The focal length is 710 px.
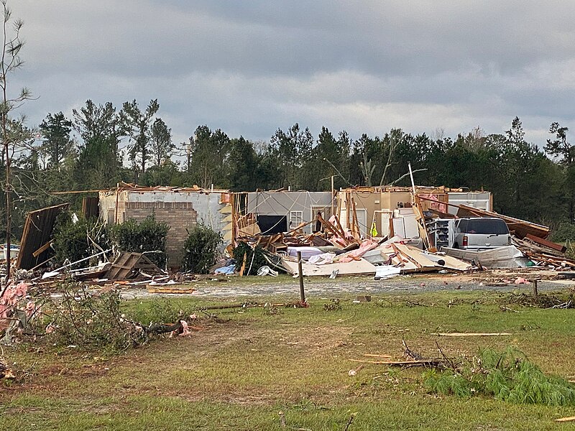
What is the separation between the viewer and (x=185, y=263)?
2678 cm

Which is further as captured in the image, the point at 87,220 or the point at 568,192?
the point at 568,192

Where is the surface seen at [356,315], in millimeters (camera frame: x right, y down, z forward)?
(1370, 2001, 14109)

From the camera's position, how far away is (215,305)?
1603 cm

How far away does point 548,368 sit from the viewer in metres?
8.98

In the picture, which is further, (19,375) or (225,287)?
(225,287)

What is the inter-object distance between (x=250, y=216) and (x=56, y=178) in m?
12.9

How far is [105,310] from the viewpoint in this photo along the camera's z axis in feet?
36.2

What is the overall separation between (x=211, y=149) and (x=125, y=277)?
3237 cm

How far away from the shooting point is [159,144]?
64188 millimetres

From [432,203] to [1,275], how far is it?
20421mm

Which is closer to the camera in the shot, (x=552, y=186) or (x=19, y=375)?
(x=19, y=375)

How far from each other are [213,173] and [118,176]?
23.7 feet

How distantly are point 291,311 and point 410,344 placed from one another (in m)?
4.50

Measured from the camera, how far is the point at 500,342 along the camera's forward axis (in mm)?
10906

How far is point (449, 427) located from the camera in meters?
6.42

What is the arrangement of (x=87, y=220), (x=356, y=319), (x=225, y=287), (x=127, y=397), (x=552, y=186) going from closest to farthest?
(x=127, y=397)
(x=356, y=319)
(x=225, y=287)
(x=87, y=220)
(x=552, y=186)

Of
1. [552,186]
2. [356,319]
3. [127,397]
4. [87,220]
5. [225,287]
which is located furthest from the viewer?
[552,186]

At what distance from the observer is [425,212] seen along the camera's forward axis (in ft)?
106

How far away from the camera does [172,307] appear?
1429 centimetres

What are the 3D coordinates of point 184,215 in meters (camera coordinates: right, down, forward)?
(-4.11, 0.01, 28.16)

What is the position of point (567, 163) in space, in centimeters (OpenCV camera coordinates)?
(2358, -439, 5956)

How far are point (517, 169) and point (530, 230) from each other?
21563mm
